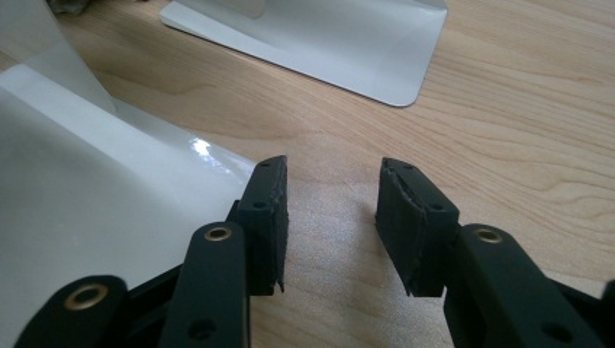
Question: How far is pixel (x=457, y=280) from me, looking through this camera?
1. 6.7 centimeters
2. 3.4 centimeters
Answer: 1. 6.7 centimeters

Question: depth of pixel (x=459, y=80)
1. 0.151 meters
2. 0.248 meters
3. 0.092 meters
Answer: 1. 0.151 meters

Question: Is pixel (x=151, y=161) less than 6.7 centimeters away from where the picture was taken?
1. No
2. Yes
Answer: 1. No

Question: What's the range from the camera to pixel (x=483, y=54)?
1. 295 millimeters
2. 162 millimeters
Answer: 2. 162 millimeters

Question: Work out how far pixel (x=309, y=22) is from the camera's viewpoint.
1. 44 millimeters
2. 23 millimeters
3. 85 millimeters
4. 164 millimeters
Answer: 4. 164 millimeters

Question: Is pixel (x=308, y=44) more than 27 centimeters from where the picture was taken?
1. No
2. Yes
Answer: 1. No

